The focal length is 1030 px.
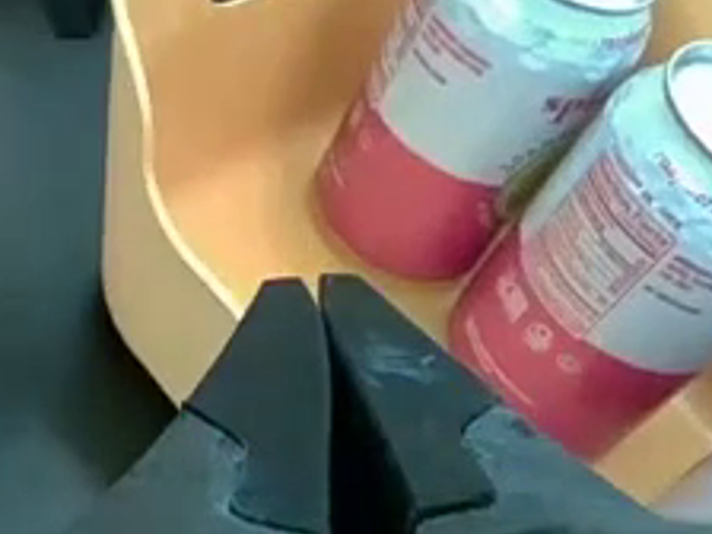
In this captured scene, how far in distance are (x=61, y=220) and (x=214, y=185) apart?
0.169 feet

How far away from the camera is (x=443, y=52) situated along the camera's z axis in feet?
0.94

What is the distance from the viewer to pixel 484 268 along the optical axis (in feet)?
1.06

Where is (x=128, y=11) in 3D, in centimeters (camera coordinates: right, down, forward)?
(-5.5, -6.2, 24.2)

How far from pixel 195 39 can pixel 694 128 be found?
0.13 meters

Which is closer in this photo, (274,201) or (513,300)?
(513,300)

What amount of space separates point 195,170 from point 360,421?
0.869ft

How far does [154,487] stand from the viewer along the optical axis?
6.5 centimetres

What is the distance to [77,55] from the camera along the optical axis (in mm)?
370

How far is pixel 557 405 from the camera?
304mm

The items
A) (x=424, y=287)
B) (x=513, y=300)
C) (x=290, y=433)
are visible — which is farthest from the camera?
(x=424, y=287)

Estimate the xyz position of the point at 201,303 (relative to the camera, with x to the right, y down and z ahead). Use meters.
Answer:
(-0.034, 0.008, 0.225)

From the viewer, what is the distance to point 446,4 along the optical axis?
0.923ft

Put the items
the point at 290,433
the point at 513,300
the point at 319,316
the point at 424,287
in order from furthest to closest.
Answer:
1. the point at 424,287
2. the point at 513,300
3. the point at 319,316
4. the point at 290,433

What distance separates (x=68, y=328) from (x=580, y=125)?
158 mm

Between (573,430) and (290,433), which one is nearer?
(290,433)

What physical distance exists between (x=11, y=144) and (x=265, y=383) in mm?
280

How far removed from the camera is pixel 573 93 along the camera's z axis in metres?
0.28

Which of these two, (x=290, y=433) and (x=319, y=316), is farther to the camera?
(x=319, y=316)

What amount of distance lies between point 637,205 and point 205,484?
0.21 metres

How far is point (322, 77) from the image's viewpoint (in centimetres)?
35.2

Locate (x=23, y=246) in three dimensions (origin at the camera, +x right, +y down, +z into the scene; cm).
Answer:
(-10.3, -0.6, 31.3)

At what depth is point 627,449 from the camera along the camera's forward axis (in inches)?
13.36
